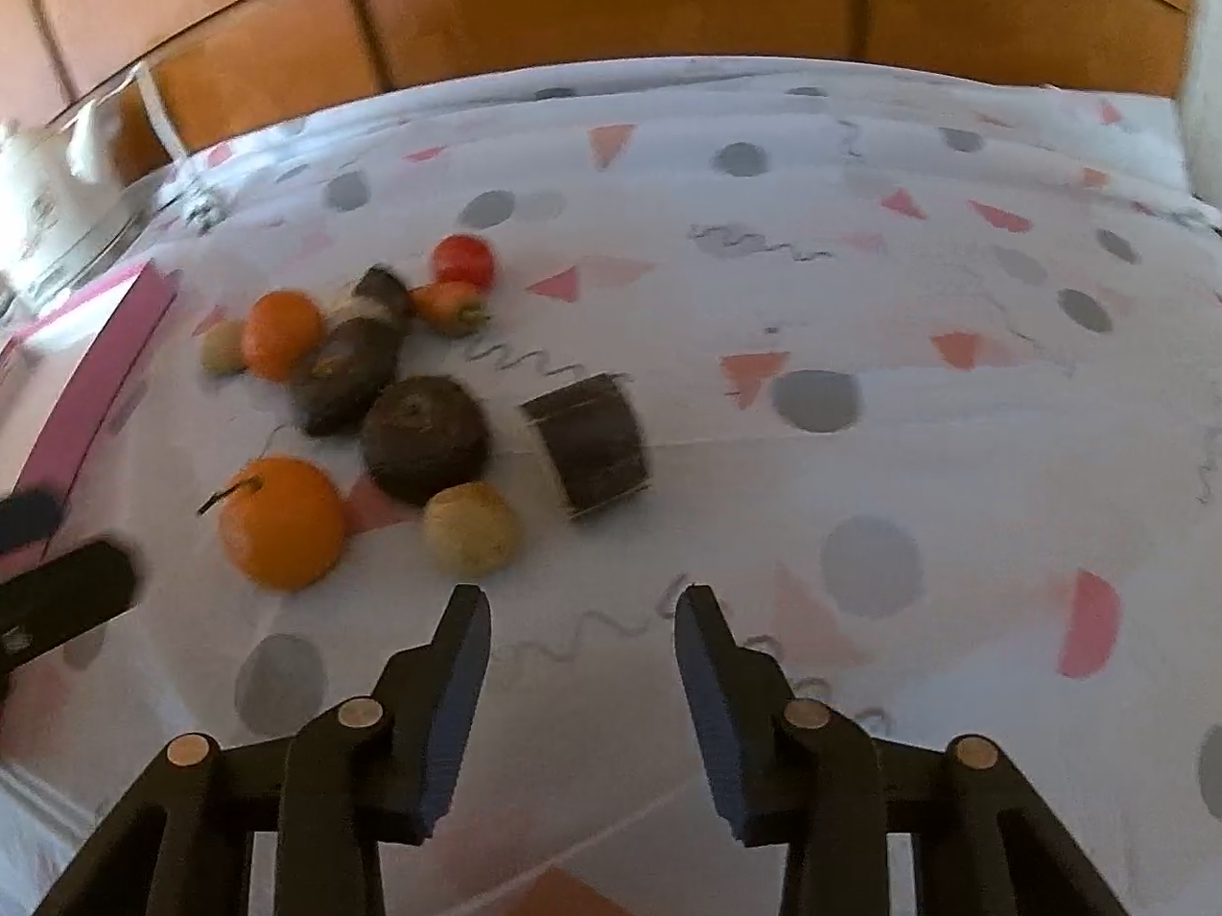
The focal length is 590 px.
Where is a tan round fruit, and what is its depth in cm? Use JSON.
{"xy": [468, 520], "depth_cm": 15.1}
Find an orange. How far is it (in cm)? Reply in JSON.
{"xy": [282, 325], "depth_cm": 21.2}
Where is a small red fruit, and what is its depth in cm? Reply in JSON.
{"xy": [462, 256], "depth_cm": 24.0}
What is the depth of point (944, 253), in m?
0.23
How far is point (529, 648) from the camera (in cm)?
14.6
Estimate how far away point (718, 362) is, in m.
0.20
